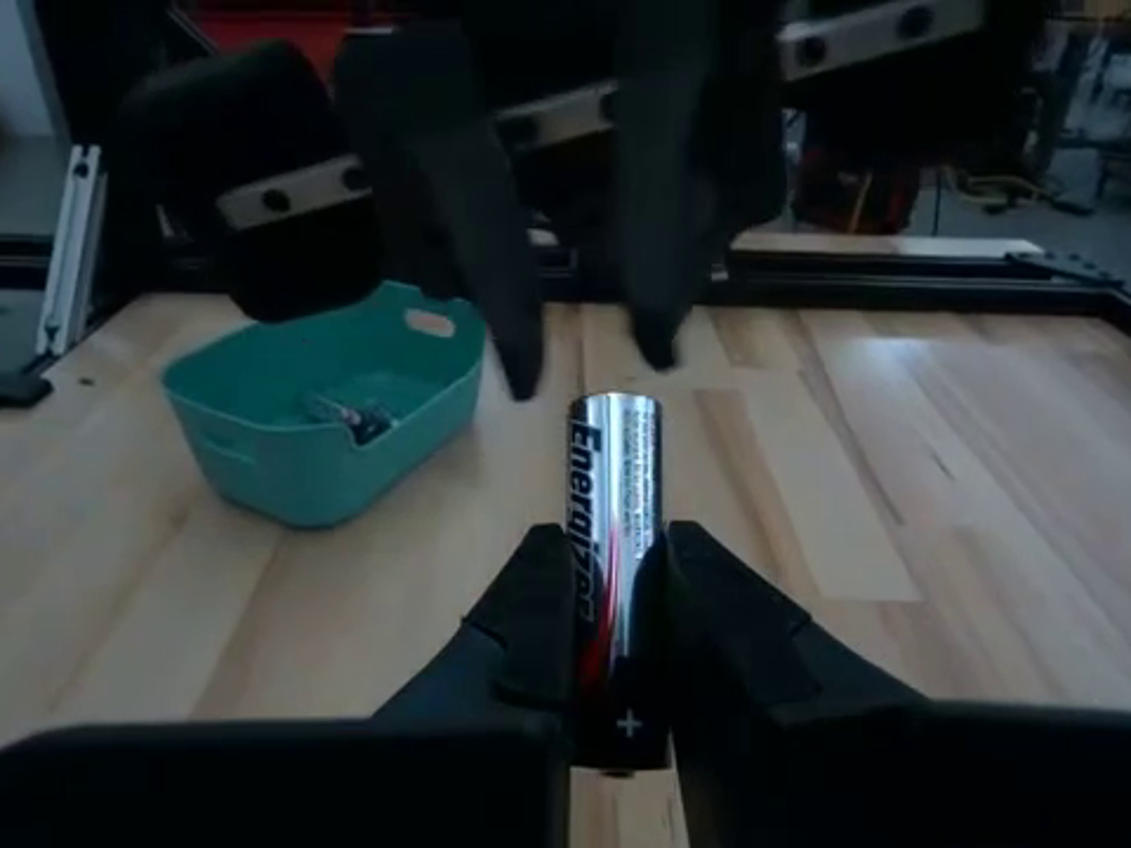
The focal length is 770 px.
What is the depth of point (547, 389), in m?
0.46
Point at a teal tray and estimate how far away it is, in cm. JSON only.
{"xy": [385, 354], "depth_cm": 44.9}
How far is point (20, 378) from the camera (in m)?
0.45
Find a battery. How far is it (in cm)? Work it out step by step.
Pixel: (613, 514)
Edges: (614, 394), (619, 771)
Apparent size = √((619 − 614)² + (771 − 394)²) = 377 px
Actual size ≈ 4.8 cm
Distance = focal length × actual size ÷ apparent size = 770 × 4.8 ÷ 377 = 9.8 cm
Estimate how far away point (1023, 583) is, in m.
0.32
